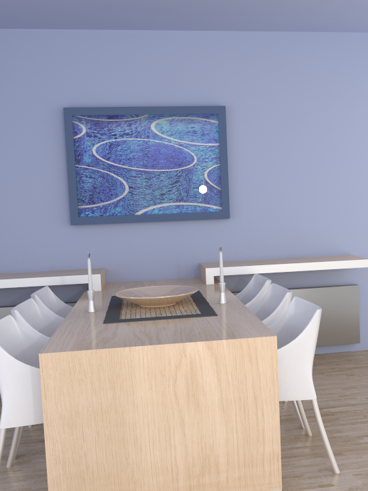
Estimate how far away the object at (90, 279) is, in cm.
339.9
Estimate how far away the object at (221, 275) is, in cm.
352.2
